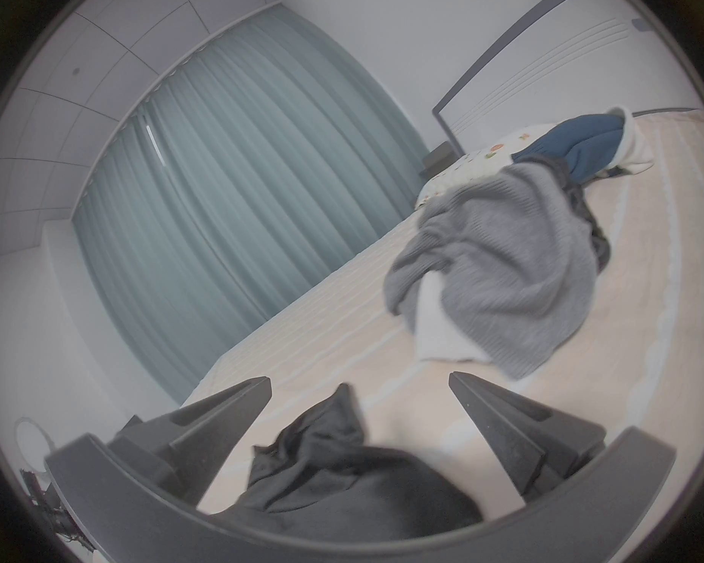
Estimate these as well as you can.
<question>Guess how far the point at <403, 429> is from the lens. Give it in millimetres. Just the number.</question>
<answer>122</answer>
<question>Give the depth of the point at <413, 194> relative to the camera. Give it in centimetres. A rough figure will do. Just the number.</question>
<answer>130</answer>
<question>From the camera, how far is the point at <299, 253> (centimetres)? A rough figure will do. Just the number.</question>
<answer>129</answer>
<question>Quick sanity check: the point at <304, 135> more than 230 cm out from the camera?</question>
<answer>no</answer>
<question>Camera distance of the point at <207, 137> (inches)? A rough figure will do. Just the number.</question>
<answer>41</answer>
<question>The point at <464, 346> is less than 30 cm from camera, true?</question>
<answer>yes</answer>
